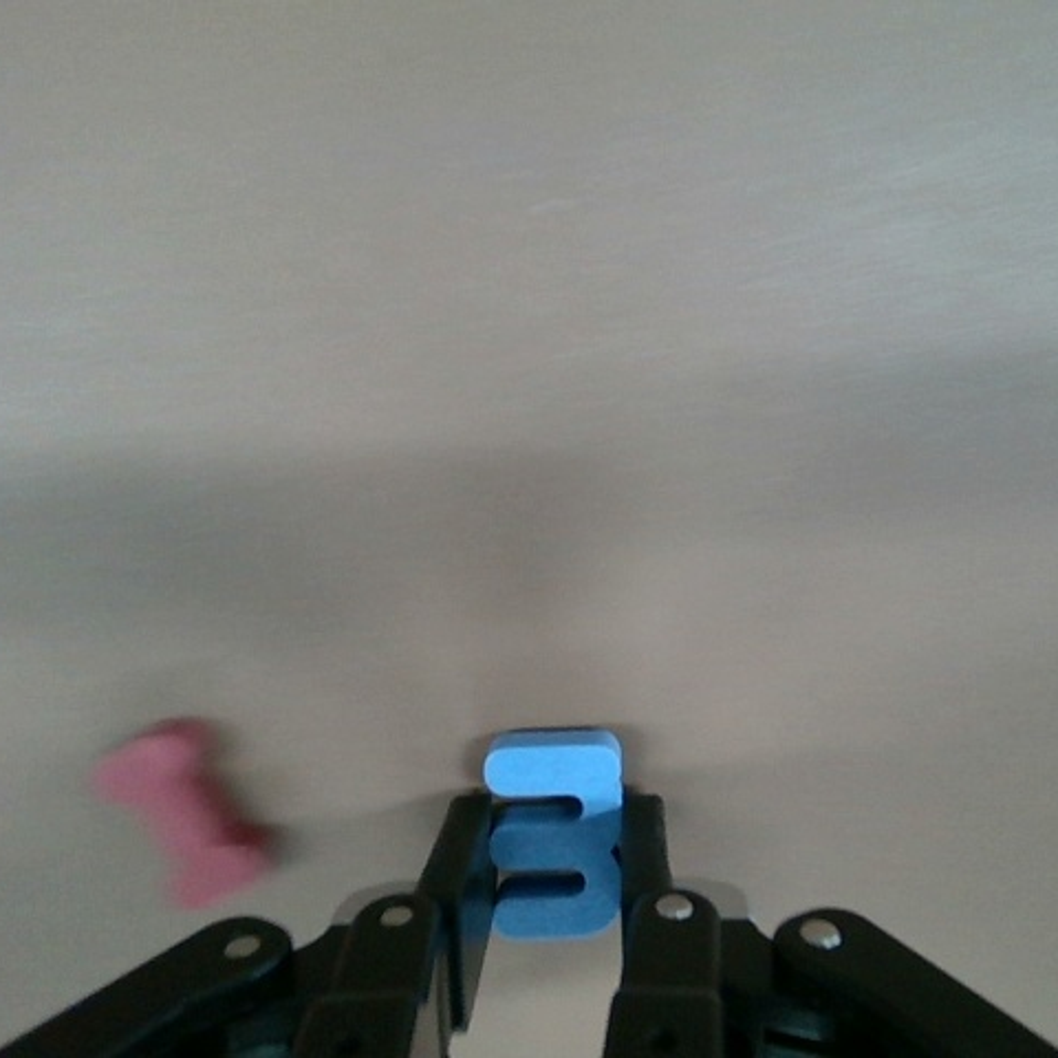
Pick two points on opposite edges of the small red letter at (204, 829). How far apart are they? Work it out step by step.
Actual size ≈ 3.4 cm
Opposite edges: (139, 732), (243, 888)
Apparent size = √((243 − 139)² + (888 − 732)²) = 187 px
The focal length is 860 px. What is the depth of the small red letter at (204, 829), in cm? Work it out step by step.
Distance from the camera = focal length × actual size / apparent size = 860 × 3.4 / 187 = 15.6 cm
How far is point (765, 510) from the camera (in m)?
0.157
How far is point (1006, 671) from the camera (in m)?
0.166
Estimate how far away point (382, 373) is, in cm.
14.8
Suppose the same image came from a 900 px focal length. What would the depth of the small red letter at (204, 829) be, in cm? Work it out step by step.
Distance from the camera = focal length × actual size / apparent size = 900 × 3.4 / 187 = 16.4 cm
